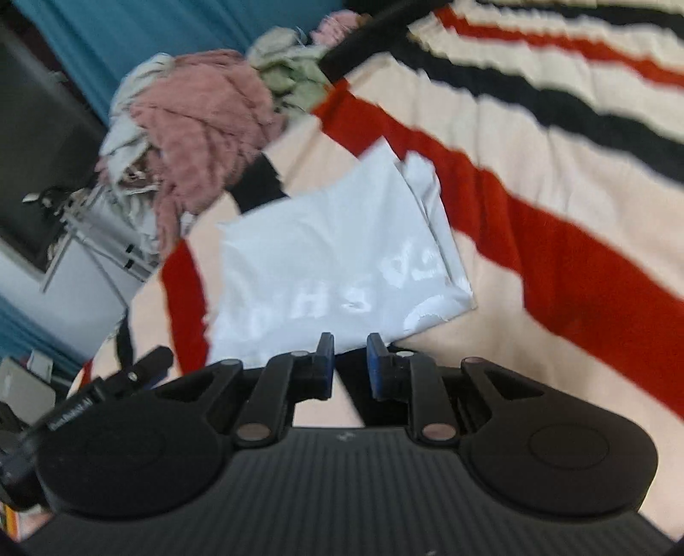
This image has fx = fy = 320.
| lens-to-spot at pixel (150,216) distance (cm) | 100.7 |
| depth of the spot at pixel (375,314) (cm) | 23.8 |
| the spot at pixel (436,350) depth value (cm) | 21.2 |
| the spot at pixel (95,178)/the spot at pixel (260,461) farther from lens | spot at pixel (95,178) |
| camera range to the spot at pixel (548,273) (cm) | 19.8 |
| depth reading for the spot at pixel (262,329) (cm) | 29.3 |
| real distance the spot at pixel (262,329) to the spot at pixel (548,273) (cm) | 25.3 |
